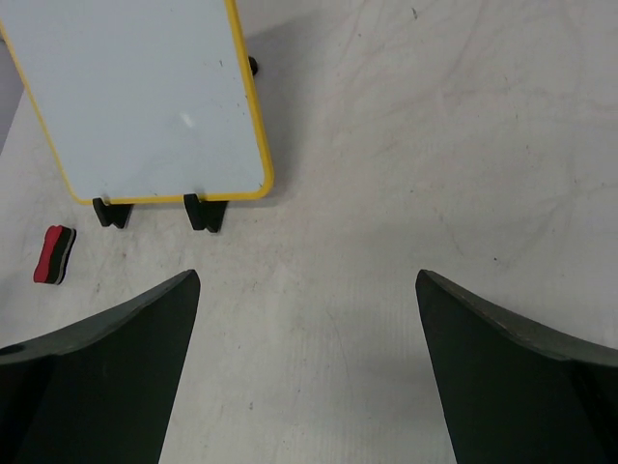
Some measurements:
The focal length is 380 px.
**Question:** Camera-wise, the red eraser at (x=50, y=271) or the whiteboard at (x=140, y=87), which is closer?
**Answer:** whiteboard

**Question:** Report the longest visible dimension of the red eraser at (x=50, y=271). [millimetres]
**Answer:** 68

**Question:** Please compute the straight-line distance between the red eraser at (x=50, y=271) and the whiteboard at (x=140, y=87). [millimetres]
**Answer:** 271

